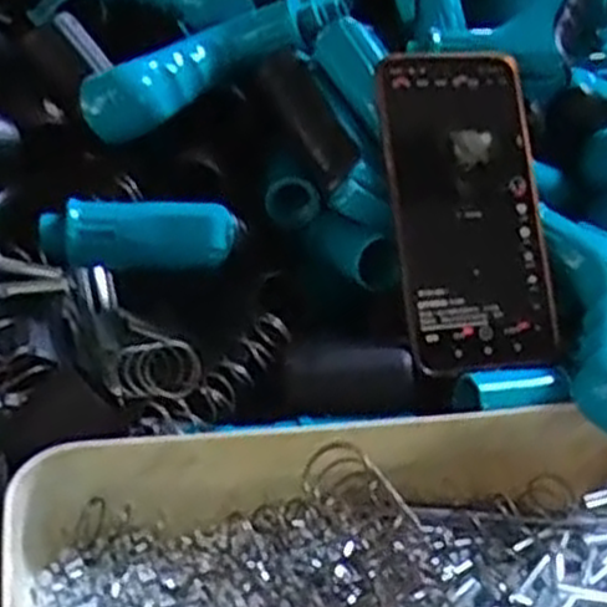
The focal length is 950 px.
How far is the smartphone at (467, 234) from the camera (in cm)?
47.8
